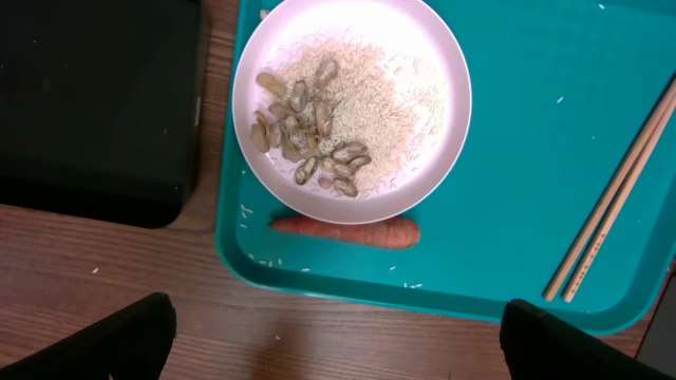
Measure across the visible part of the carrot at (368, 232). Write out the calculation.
Actual size ~ 12.1 cm
Edge pixels: (279, 232), (419, 233)
Apparent size = sqrt((419 - 279)**2 + (233 - 232)**2) = 140 px
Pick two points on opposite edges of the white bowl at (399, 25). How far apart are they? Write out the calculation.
Actual size ~ 18.8 cm
Edge pixels: (232, 111), (470, 111)
Apparent size = 470 - 232 = 238 px
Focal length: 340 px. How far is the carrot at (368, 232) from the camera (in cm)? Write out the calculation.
Depth = focal length * actual size / apparent size = 340 * 12.1 / 140 = 29.4 cm
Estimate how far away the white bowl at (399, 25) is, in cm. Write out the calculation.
Depth = focal length * actual size / apparent size = 340 * 18.8 / 238 = 26.9 cm
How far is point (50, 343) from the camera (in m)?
0.331
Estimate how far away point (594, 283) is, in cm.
33.2
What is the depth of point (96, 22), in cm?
26.4
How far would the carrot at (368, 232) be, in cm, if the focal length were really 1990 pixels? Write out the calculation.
Depth = focal length * actual size / apparent size = 1990 * 12.1 / 140 = 172.0 cm
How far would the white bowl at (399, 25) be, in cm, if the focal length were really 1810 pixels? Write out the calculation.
Depth = focal length * actual size / apparent size = 1810 * 18.8 / 238 = 143.0 cm
